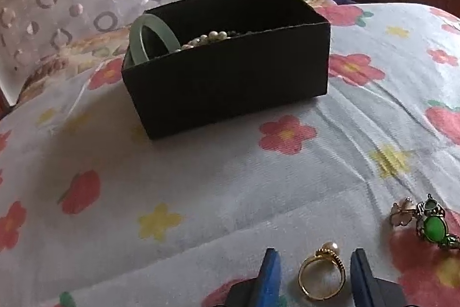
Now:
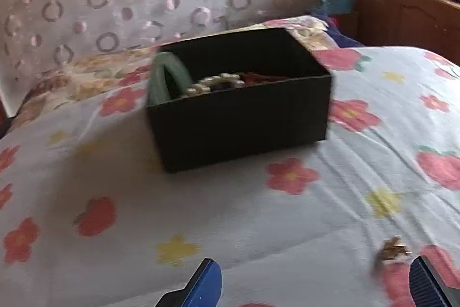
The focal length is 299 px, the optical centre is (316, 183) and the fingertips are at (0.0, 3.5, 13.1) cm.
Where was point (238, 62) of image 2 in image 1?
[228, 20]
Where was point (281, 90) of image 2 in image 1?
[270, 40]
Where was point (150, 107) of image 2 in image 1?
[128, 69]
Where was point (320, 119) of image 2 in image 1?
[318, 72]
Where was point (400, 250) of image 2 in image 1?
[411, 214]
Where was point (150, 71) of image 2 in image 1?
[131, 34]
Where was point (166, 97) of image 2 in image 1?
[145, 57]
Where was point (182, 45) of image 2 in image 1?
[168, 7]
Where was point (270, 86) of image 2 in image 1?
[258, 35]
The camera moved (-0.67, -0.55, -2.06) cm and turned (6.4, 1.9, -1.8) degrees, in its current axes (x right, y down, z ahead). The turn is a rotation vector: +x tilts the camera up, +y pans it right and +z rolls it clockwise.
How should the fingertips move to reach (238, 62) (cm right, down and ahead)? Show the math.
In image 1: (228, 20)
Lens distortion: too large to triangulate
Estimated depth ≈ 27.3 cm
Right of the camera ≈ -7.7 cm
Down from the camera ≈ -12.1 cm
From the fingertips = (right, down, depth) − fingertips = (-7.7, -12.1, 27.3) − (0.0, 3.5, 13.1) = (-7.7, -15.6, 14.2) cm
Between the fingers? no
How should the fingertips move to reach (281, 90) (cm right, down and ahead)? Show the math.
In image 1: (270, 40)
Lens distortion: too large to triangulate
Estimated depth ≈ 18.5 cm
Right of the camera ≈ -2.3 cm
Down from the camera ≈ -6.0 cm
From the fingertips = (right, down, depth) − fingertips = (-2.3, -6.0, 18.5) − (0.0, 3.5, 13.1) = (-2.3, -9.5, 5.4) cm
Between the fingers? no
